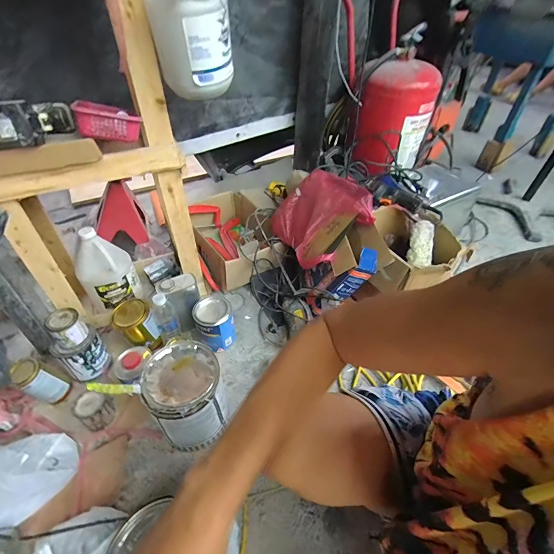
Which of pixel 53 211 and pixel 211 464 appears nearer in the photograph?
pixel 211 464

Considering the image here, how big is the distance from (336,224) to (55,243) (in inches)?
32.43

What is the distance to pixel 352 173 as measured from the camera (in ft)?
3.559

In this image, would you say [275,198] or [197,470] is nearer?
[197,470]

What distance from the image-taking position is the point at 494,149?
1.629m

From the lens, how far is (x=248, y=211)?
1245 millimetres

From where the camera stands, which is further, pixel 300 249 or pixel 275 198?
pixel 275 198

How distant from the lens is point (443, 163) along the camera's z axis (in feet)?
5.053

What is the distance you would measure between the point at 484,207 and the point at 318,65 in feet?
3.091

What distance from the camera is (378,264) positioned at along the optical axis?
0.852 metres

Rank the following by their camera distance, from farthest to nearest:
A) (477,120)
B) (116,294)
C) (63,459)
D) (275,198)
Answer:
(477,120)
(275,198)
(116,294)
(63,459)

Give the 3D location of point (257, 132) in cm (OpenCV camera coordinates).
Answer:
(-7.4, -54.6, 118.9)

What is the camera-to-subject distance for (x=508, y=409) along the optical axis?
0.680 ft

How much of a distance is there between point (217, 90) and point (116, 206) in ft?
2.129

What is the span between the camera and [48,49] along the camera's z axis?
713 millimetres

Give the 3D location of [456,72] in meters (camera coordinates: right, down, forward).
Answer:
(0.872, -0.997, 1.534)

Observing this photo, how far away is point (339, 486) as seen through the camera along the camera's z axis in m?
0.407

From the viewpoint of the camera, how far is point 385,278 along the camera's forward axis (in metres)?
0.831

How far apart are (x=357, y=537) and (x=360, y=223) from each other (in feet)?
2.384

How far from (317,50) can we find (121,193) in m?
0.831

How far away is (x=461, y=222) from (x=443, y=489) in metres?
1.281

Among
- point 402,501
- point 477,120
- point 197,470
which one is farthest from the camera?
point 477,120

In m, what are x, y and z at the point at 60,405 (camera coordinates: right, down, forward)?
(-0.555, 0.329, 0.808)
